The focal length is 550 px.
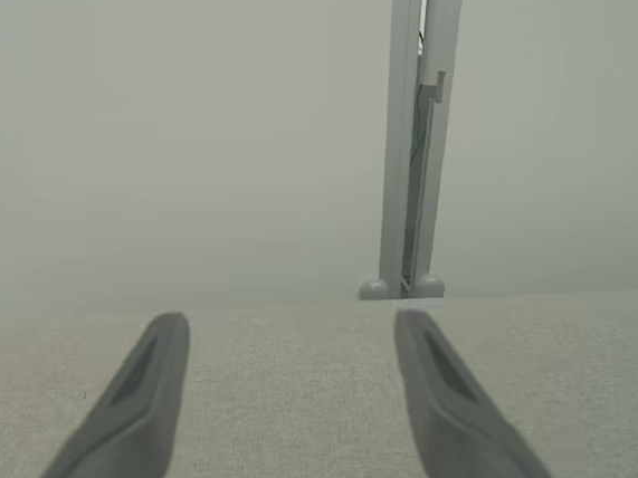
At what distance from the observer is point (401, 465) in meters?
0.272

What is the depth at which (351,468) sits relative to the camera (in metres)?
0.270

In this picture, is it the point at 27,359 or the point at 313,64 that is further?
the point at 313,64

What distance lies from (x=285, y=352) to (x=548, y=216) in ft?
1.538

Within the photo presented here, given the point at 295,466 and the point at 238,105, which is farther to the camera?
the point at 238,105

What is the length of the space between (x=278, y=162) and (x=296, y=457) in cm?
41.9

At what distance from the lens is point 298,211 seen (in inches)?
26.45

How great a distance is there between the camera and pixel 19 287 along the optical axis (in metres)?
0.687

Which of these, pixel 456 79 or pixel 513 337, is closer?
pixel 513 337

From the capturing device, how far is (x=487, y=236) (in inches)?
28.06

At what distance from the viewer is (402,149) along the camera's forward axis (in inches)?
25.68

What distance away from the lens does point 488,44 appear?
0.612 meters

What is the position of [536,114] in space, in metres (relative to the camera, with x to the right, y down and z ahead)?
(0.252, -0.143, 0.647)

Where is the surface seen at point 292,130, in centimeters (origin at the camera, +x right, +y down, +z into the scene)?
(-3.1, -12.3, 63.0)

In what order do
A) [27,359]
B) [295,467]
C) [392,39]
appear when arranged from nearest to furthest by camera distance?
[295,467] → [27,359] → [392,39]

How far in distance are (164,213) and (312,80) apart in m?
0.236

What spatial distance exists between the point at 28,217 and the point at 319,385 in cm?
48.6

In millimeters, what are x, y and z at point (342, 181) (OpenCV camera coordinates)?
(28, -67, 660)

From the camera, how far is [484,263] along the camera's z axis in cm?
73.0

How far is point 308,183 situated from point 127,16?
26.7 cm

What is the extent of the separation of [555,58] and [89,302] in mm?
636

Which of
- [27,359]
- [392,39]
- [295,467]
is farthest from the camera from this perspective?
[392,39]

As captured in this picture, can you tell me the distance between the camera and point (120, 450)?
7.7cm
